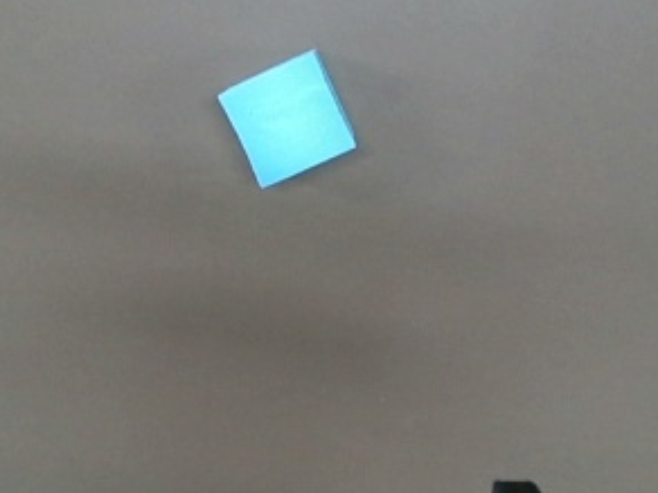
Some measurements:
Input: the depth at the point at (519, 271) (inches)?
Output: It's about 23 in away.
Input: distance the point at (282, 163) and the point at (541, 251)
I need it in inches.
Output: Roughly 7 in in a straight line.
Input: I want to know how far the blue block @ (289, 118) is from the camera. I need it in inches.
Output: It's roughly 20 in from the lens.
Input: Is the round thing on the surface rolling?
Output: The thing on the surface isn't round; it's a square-faced block.
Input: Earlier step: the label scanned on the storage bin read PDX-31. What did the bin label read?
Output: The bin label read PDX-31.
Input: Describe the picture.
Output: A light blue block sits on a plain grayish-brown surface, with a small dark object just visible at the bottom edge.
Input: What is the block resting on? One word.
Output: Surface
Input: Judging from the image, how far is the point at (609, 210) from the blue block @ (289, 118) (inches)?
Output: About 9 in.
